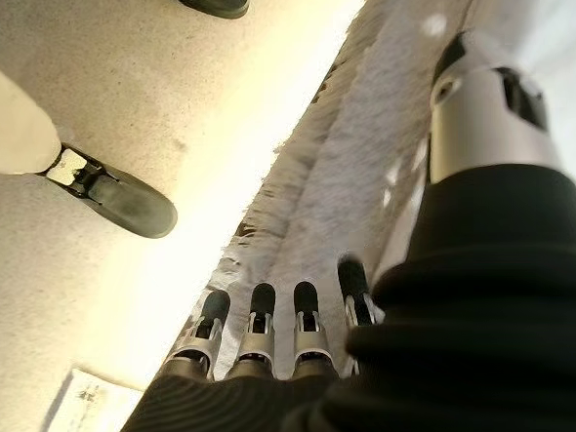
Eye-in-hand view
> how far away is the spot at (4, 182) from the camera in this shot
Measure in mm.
349 millimeters
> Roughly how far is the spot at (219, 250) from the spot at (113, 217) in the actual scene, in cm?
12.5 centimeters
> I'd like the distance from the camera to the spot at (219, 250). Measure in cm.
36.3 centimeters
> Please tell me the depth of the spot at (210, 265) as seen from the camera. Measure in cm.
35.9 centimeters
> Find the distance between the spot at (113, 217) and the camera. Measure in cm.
34.8 centimeters
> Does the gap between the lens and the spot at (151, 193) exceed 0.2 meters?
Yes
